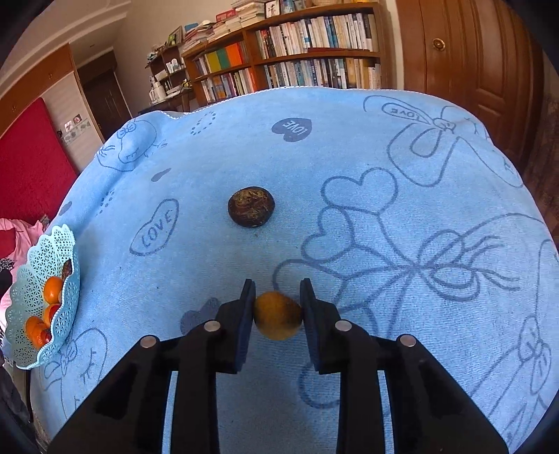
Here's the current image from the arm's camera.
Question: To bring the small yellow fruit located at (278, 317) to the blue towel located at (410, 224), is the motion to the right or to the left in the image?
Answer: Right.

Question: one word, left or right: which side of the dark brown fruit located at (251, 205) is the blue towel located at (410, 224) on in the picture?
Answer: Right.

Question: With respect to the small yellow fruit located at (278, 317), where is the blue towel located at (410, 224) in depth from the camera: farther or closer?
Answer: Farther.

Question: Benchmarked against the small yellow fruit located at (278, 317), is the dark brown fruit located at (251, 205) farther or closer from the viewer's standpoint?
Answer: Farther.

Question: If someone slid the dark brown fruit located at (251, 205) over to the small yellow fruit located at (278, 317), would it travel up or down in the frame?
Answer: Down.

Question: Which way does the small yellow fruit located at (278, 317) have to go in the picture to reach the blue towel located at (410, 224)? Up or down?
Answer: Up.

